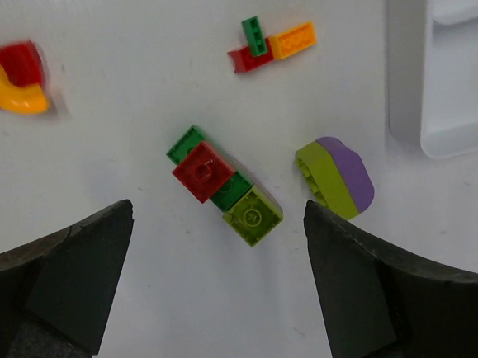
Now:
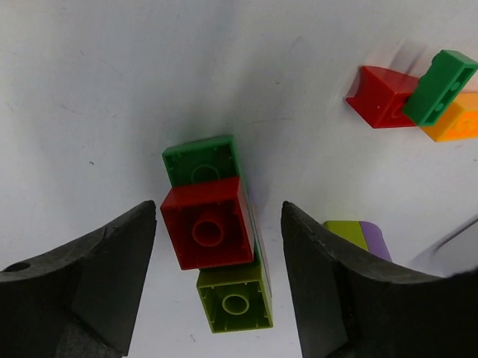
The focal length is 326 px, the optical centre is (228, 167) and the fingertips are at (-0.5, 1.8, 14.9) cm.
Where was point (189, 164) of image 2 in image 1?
[182, 151]
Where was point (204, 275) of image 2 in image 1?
[220, 204]
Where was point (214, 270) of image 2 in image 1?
[219, 194]
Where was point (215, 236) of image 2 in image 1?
[206, 171]
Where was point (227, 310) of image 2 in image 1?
[249, 224]
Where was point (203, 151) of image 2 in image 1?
[184, 139]
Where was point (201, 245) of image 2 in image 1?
[202, 181]
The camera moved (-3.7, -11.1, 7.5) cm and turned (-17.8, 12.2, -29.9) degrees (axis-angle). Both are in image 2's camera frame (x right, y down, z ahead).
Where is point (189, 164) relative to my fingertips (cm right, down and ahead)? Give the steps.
Same point in image 1: (182, 151)
Lens distortion: small
Corrected for the turn = (182, 151) rotated by (17.8, -12.2, 29.9) degrees = (149, 1)
Disparity in y = 1 - 164 = -163 px
Pixels from centre = 1 - 167 = -166 px
Depth = (focal length * move down - pixels from centre * move ahead) / disparity = (326 * (-11.1) - (-166) * 7.5) / (-163) = (-3618.6 - (-1245)) / (-163) = -2373.6 / (-163) = 14.6 cm
Right of the camera = (x - centre x) * depth / focal length = (189 - 228) * 14.6 / 326 = -1.7 cm
Down from the camera = (y - centre y) * depth / focal length = (164 - 167) * 14.6 / 326 = -0.1 cm
From the fingertips = (right, down, depth) - fingertips = (-1.7, -0.1, 14.6) - (-0.5, 1.8, 14.9) = (-1.2, -1.9, -0.3) cm
Between the fingers? maybe
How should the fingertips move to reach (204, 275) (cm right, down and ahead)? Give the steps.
Same point in image 1: (220, 204)
Lens distortion: small
Corrected for the turn = (220, 204) rotated by (17.8, -12.2, 29.9) degrees = (160, 78)
Disparity in y = 78 - 275 = -197 px
Pixels from centre = 78 - 167 = -89 px
Depth = (focal length * move down - pixels from centre * move ahead) / disparity = (326 * (-11.1) - (-89) * 7.5) / (-197) = (-3618.6 - (-667.5)) / (-197) = -2951.1 / (-197) = 15.0 cm
Right of the camera = (x - centre x) * depth / focal length = (204 - 228) * 15.0 / 326 = -1.1 cm
Down from the camera = (y - centre y) * depth / focal length = (275 - 167) * 15.0 / 326 = 5.0 cm
From the fingertips = (right, down, depth) - fingertips = (-1.1, 5.0, 15.0) - (-0.5, 1.8, 14.9) = (-0.6, 3.2, 0.1) cm
Between the fingers? no
